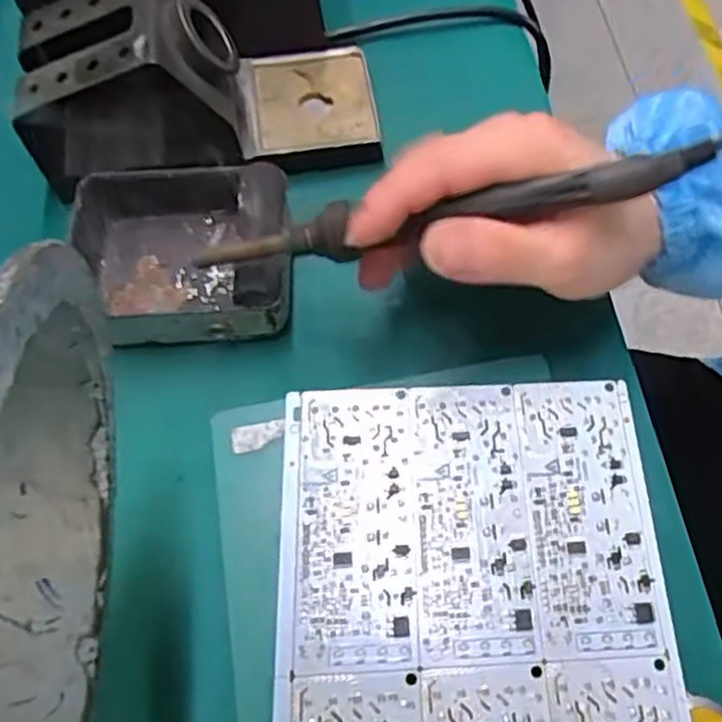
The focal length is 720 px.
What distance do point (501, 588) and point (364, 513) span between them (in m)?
0.056

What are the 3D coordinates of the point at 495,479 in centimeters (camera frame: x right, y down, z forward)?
(5.2, 4.5, 26.8)

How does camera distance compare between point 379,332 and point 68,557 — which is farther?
point 379,332

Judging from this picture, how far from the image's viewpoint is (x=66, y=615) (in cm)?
24.5

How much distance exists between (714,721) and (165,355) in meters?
0.262

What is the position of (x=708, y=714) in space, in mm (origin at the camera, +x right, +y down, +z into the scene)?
(122, 125, 238)

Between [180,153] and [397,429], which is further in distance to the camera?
[180,153]

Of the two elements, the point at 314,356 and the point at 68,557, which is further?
the point at 314,356

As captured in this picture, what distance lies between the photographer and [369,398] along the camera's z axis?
0.287 meters

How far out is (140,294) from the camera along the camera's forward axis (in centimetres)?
34.8

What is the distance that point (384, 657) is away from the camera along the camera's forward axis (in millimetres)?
241

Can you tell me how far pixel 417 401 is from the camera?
0.935 feet

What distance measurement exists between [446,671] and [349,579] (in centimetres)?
4.6

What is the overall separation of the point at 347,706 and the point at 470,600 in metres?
0.053

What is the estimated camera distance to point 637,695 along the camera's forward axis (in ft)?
0.749

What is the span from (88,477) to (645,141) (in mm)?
252

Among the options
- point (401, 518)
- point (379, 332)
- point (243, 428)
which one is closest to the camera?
point (401, 518)

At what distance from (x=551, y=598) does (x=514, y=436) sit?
6.2 centimetres

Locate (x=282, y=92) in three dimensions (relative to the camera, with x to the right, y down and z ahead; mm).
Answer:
(-39, -139, 387)

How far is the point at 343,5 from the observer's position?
0.444m

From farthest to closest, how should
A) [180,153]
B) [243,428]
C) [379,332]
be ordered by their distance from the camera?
[180,153]
[379,332]
[243,428]

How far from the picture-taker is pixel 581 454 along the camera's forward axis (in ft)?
0.886

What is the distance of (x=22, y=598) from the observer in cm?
23.7
